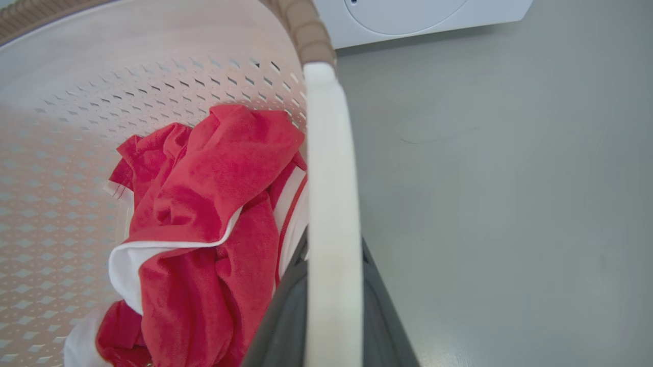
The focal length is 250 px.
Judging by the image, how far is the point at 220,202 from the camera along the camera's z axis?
0.14m

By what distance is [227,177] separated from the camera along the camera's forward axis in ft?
0.45
